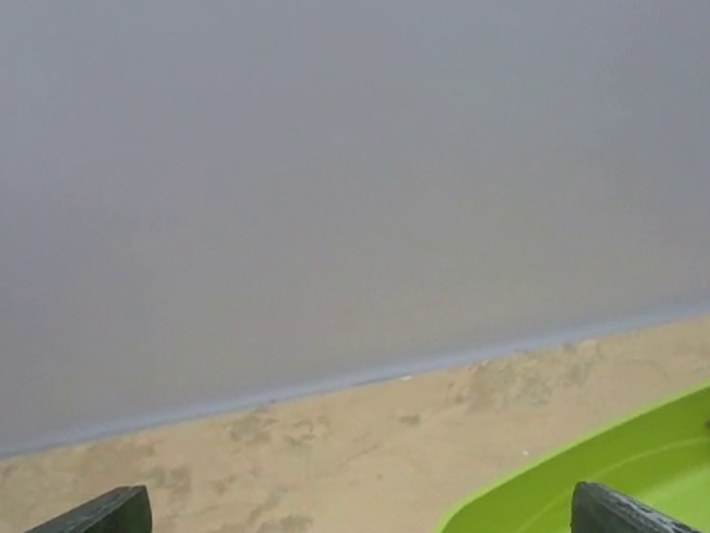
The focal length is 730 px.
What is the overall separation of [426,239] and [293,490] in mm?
294

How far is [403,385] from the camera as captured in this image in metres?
0.815

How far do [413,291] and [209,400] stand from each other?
0.997 feet

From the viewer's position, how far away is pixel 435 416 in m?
0.758

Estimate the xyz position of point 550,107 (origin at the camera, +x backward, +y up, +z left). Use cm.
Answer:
(-66.2, 14.2, -17.6)

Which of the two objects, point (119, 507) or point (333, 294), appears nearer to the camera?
point (119, 507)

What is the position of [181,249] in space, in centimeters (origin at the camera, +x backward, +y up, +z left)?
(-78.3, 1.7, 18.6)

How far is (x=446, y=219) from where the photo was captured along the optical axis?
0.734 metres

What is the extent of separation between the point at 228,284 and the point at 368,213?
182 millimetres

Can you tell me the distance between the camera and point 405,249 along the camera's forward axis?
0.758m

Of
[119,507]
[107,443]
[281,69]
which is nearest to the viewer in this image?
[119,507]

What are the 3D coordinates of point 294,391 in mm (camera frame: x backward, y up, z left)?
(-869, -152, 73)

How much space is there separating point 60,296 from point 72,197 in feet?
0.450

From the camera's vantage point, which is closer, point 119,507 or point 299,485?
point 119,507

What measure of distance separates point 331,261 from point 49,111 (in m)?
0.311

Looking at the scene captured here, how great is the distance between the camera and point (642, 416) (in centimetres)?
57.3

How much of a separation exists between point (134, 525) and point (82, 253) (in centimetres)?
71.6

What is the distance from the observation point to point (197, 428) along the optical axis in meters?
0.878

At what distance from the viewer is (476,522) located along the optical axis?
0.559m

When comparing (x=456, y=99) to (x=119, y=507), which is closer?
(x=119, y=507)

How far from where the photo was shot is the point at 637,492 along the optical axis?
0.591m

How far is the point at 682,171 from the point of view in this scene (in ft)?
2.241

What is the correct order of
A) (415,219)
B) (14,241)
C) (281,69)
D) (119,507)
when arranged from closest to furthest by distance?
(119,507) → (281,69) → (415,219) → (14,241)
